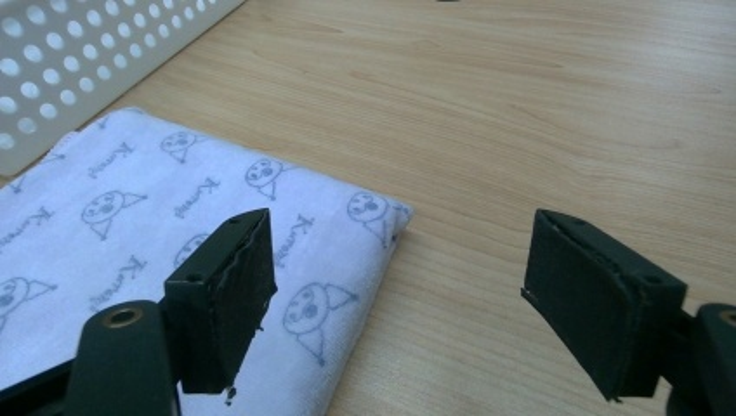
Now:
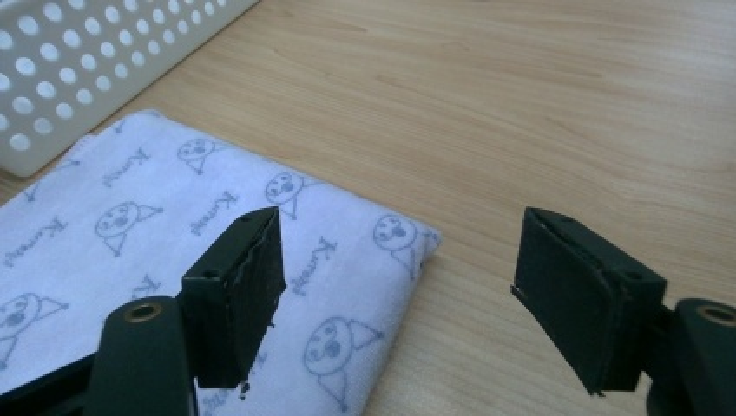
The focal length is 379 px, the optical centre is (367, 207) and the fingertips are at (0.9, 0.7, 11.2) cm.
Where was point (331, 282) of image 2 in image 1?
[309, 253]
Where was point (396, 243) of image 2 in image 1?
[369, 215]
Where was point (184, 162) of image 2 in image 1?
[167, 152]
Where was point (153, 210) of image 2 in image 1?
[138, 197]
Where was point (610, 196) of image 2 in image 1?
[569, 172]
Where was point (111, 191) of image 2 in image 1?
[97, 181]
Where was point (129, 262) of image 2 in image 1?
[115, 245]
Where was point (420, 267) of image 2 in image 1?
[393, 239]
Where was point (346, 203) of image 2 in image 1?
[322, 183]
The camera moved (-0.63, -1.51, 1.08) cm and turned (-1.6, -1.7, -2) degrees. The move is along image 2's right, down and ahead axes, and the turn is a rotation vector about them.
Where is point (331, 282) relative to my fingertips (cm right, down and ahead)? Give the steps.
Same point in image 1: (309, 253)
Lens distortion: small
With the camera's turn undone = (309, 253) rotated by (1.6, 1.7, 2) degrees = (319, 240)
Shift in y = 240 − 282 = -42 px
Pixels from centre = 240 − 207 = 33 px
Depth = (focal length × move down − pixels from centre × move ahead) ÷ shift = (379 × (-1.51) − 33 × 1.08) ÷ (-42) = (-572.29 − 35.64) ÷ (-42) = -607.93 ÷ (-42) = 14.5 cm
Right of the camera = (x − centre x) × depth ÷ focal length = (331 − 367) × 14.5 ÷ 379 = -1.4 cm
Down from the camera = (y − centre y) × depth ÷ focal length = (282 − 207) × 14.5 ÷ 379 = 2.9 cm
From the fingertips = (right, down, depth) − fingertips = (-1.4, 2.9, 14.5) − (0.9, 0.7, 11.2) = (-2.3, 2.2, 3.3) cm
Between the fingers? no
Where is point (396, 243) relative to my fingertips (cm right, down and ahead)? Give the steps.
Same point in image 1: (369, 215)
Lens distortion: small
With the camera's turn undone = (369, 215) rotated by (1.6, 1.7, 2) degrees = (380, 205)
Shift in y = 205 − 243 = -38 px
Pixels from centre = 205 − 207 = -2 px
Depth = (focal length × move down − pixels from centre × move ahead) ÷ shift = (379 × (-1.51) − (-2) × 1.08) ÷ (-38) = (-572.29 − (-2.16)) ÷ (-38) = -570.13 ÷ (-38) = 15.0 cm
Right of the camera = (x − centre x) × depth ÷ focal length = (396 − 367) × 15.0 ÷ 379 = 1.1 cm
Down from the camera = (y − centre y) × depth ÷ focal length = (243 − 207) × 15.0 ÷ 379 = 1.4 cm
From the fingertips = (right, down, depth) − fingertips = (1.1, 1.4, 15.0) − (0.9, 0.7, 11.2) = (0.2, 0.7, 3.8) cm
Between the fingers? no
